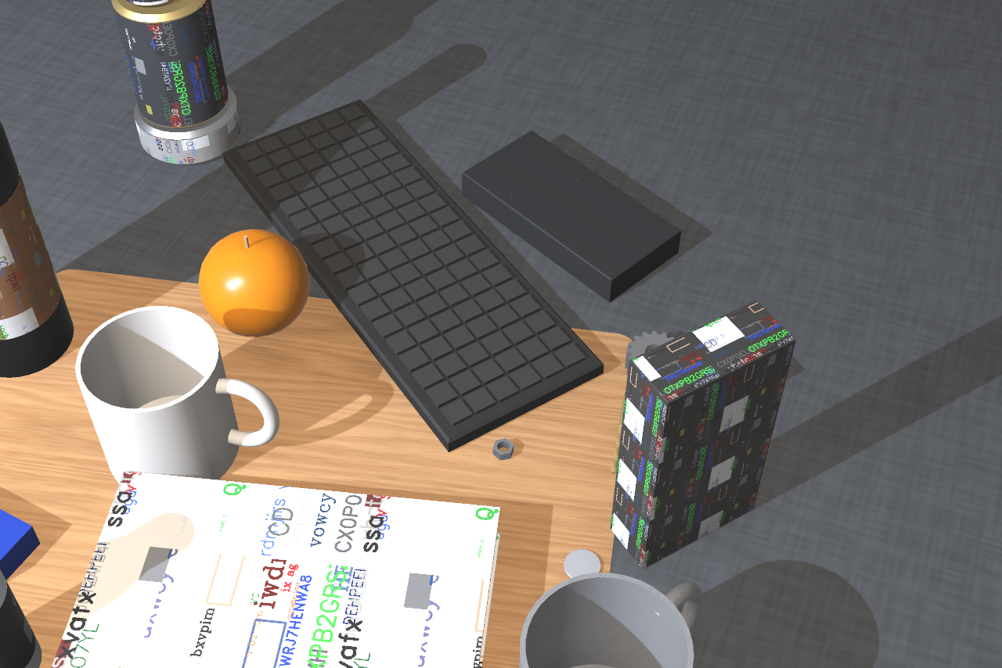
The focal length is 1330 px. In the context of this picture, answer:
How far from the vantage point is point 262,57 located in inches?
47.50

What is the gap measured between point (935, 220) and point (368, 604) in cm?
56.6

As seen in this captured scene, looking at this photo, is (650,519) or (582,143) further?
(582,143)

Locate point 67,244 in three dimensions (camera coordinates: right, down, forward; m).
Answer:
(-0.340, -0.070, 1.045)

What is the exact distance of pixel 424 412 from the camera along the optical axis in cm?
91.7

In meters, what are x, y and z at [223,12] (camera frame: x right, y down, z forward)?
(-0.262, -0.304, 1.253)

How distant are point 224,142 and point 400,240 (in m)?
0.19

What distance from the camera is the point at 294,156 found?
1.09 metres

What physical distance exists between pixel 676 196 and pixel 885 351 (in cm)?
21.7

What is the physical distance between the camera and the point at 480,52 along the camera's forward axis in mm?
1213

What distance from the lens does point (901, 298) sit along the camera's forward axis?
1.01 m

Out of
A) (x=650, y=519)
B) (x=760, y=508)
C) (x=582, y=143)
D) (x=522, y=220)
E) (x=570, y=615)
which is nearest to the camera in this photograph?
(x=570, y=615)

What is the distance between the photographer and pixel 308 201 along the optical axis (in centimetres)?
105.3

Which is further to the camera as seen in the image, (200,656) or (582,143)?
(582,143)

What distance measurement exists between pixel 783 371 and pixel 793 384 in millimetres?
187

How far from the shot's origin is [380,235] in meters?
1.03

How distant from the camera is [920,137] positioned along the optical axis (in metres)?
1.13
